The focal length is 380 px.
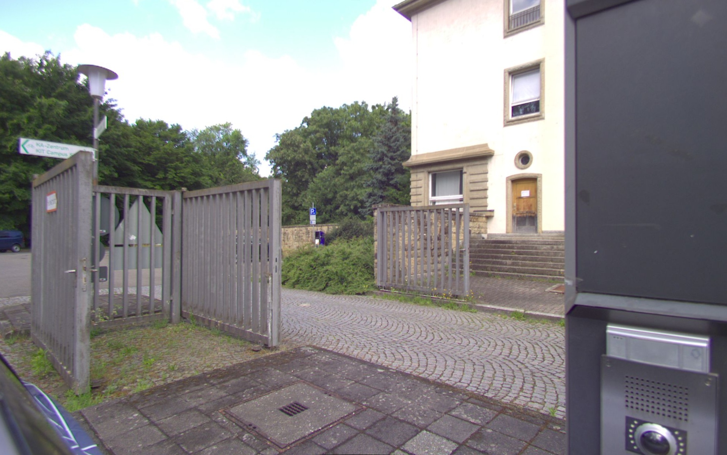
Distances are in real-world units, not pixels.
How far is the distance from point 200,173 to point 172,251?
52469 mm

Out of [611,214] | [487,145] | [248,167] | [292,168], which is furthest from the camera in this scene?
[248,167]

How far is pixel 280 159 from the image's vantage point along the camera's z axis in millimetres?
49417

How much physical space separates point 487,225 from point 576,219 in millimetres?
3198

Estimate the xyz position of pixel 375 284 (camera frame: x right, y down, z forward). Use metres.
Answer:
(0.52, 1.63, 10.78)

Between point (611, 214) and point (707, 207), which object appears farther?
point (611, 214)

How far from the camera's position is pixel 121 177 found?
5006 centimetres

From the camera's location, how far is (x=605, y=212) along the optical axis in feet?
41.9

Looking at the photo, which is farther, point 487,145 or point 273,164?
point 273,164

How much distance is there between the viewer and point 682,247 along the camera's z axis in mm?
10043

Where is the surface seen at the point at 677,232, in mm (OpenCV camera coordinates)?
(9752, 179, 11507)

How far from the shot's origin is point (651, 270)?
9577mm

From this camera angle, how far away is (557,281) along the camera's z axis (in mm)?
10500

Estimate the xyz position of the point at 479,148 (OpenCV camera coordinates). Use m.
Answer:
(5.09, -3.18, 15.78)

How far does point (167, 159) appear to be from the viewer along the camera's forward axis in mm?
49086

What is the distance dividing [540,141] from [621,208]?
3.61m

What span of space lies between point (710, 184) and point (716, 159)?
761mm

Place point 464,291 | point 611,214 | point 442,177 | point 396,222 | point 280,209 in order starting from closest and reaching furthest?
point 280,209
point 464,291
point 396,222
point 611,214
point 442,177

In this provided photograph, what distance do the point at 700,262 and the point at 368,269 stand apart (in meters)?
8.34

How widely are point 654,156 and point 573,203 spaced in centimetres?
267

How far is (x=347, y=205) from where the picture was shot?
38.1m

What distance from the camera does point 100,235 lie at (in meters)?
44.2

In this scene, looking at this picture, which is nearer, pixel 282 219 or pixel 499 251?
pixel 282 219
